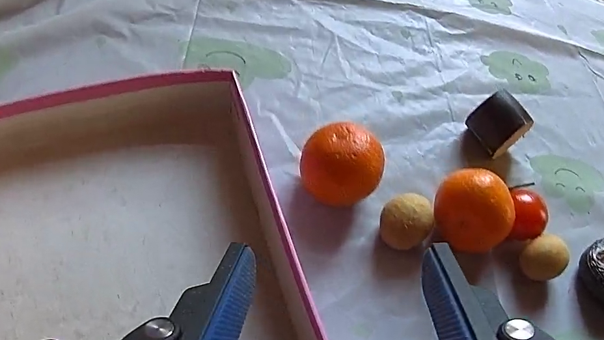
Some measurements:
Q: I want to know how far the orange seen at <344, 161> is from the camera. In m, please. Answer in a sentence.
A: The camera is separated from the orange seen at <344, 161> by 0.174 meters.
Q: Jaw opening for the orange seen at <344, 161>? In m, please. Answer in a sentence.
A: The width of the orange seen at <344, 161> is 0.038 meters.
